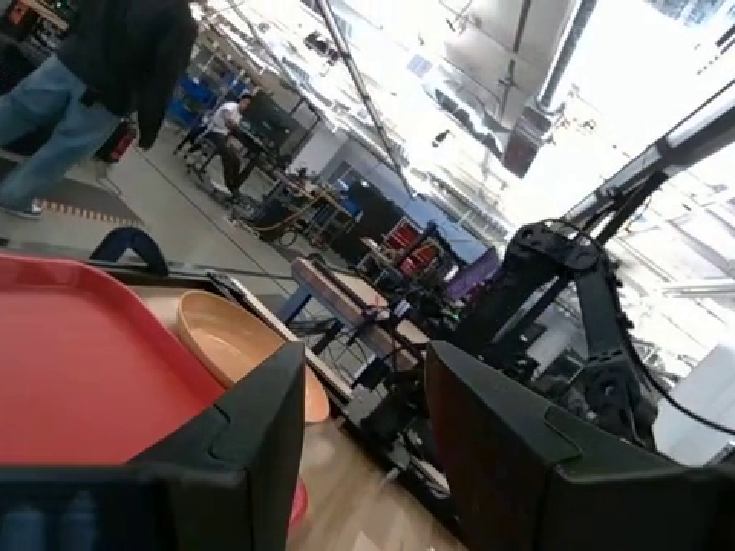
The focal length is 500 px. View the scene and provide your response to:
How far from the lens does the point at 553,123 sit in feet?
13.890

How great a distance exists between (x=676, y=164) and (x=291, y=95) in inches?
163.81

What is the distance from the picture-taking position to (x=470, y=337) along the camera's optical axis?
29.23 inches

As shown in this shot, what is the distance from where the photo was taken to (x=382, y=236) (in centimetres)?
530.3

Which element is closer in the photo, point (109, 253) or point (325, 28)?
point (109, 253)

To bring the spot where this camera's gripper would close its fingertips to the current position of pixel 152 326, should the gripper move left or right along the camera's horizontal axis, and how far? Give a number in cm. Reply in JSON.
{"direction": "left", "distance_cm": 24.1}

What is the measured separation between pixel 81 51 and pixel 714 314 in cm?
525.6

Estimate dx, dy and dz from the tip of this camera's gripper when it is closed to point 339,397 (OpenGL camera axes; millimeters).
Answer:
(-49, -180, -702)

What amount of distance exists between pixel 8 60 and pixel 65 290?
3.198 metres

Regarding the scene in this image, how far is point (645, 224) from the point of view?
4676mm

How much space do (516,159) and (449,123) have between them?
0.855 meters

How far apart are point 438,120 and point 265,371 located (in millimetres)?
5549

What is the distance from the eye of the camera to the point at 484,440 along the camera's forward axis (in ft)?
0.255

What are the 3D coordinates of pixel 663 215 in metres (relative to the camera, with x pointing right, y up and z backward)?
(2.522, 0.517, -4.437)

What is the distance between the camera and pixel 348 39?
514.5 cm

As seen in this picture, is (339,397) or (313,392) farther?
(339,397)

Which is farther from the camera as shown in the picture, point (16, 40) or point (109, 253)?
point (16, 40)

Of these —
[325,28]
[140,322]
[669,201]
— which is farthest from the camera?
[325,28]

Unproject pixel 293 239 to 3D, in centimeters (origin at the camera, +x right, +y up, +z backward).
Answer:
(-82.3, 39.4, -539.9)

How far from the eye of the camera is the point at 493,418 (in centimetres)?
7.5

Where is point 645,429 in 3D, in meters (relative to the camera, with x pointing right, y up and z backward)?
(0.292, -0.163, -0.544)

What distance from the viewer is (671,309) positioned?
4.791 meters

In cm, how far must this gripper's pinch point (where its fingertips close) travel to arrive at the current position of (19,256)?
46.2

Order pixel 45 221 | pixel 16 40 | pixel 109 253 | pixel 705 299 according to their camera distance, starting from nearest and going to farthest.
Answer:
pixel 109 253, pixel 45 221, pixel 16 40, pixel 705 299

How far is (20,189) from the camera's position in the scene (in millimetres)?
2356

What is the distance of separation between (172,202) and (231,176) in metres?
1.335

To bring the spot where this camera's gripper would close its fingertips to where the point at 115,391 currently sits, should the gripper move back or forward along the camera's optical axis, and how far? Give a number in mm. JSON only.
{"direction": "forward", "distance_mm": 311}
